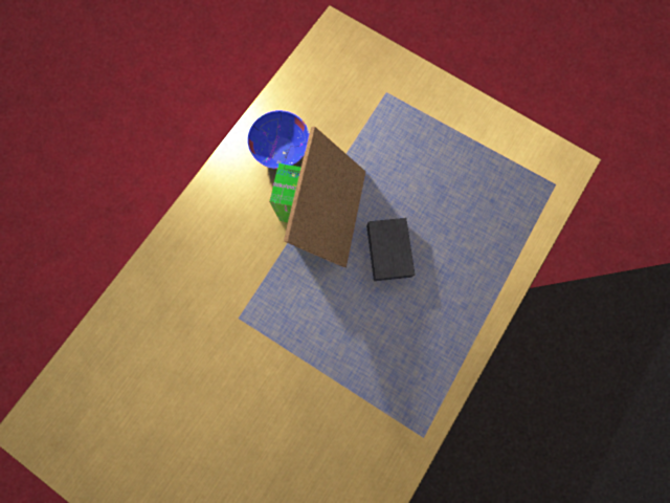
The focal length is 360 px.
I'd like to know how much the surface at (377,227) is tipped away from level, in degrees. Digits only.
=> 0
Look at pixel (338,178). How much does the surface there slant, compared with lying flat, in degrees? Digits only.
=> 54
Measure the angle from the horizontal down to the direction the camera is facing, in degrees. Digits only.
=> 79
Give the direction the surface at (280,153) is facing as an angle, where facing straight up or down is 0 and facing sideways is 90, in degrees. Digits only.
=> 0
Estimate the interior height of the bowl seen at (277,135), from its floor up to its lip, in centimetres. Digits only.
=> 3.8
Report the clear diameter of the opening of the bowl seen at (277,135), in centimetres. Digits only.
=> 9.7
